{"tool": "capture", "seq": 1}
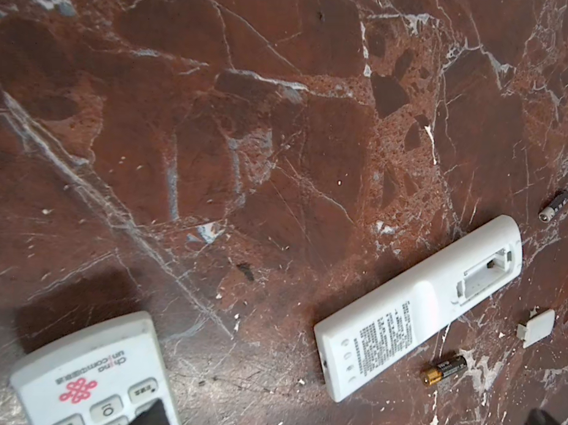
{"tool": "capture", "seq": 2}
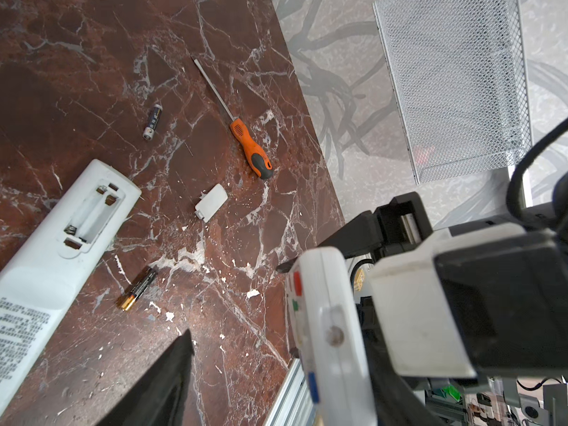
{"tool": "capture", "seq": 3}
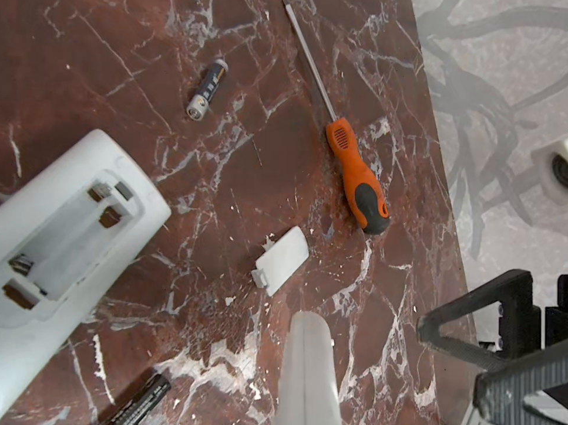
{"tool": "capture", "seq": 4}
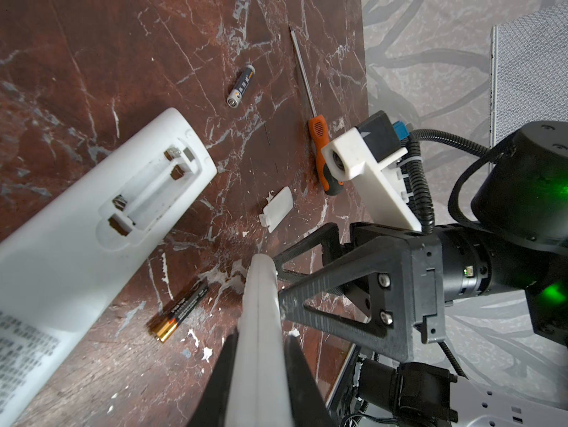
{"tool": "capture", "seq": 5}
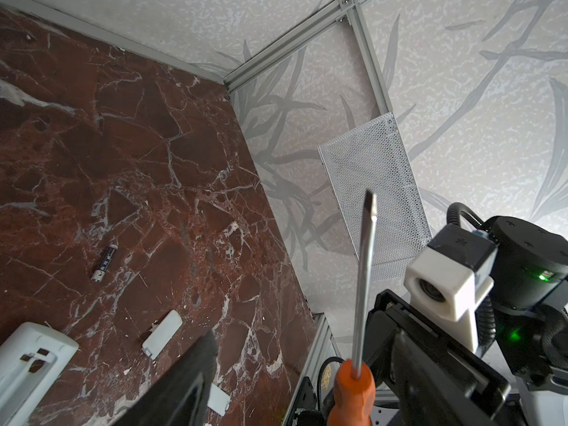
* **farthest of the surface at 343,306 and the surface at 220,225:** the surface at 343,306
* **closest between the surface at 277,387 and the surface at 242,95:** the surface at 277,387
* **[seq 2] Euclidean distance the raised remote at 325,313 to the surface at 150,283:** 24 cm
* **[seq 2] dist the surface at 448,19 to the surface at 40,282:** 71 cm
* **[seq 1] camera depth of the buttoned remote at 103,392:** 18 cm
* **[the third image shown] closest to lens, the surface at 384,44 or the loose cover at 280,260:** the loose cover at 280,260
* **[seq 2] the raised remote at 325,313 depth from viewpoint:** 7 cm
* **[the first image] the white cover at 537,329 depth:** 36 cm
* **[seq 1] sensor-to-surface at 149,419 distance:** 10 cm
